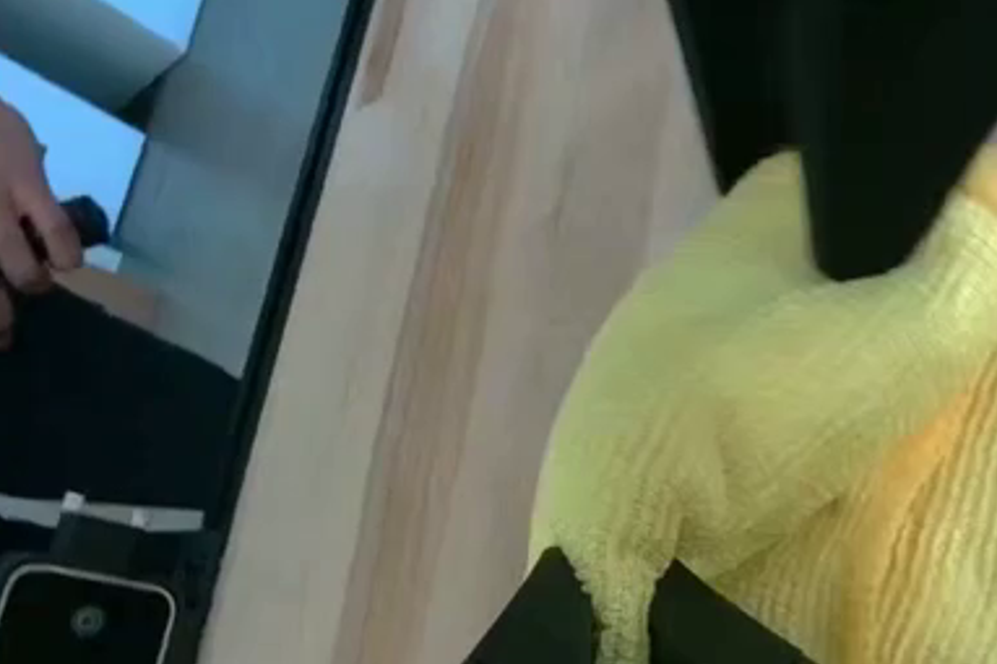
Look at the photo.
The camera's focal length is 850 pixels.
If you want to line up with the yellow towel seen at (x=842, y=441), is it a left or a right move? Right
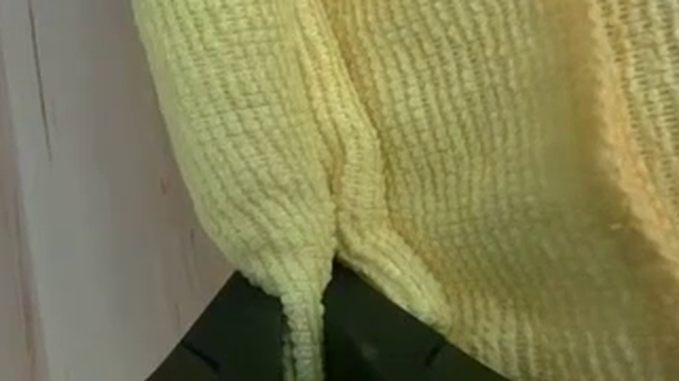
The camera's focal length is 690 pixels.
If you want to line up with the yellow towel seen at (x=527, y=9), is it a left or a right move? Right
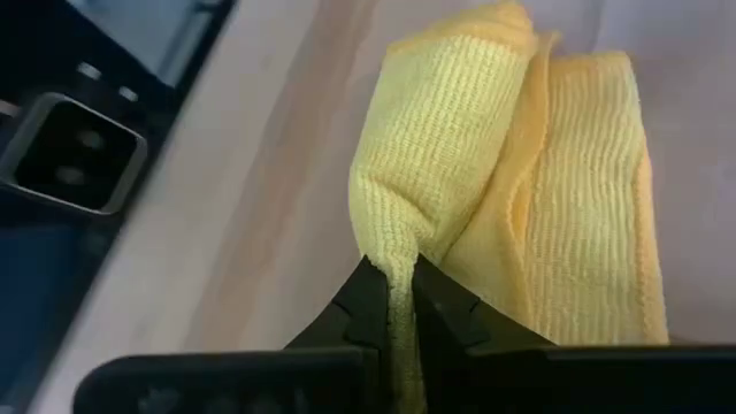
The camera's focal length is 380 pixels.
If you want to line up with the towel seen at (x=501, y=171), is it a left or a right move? Right
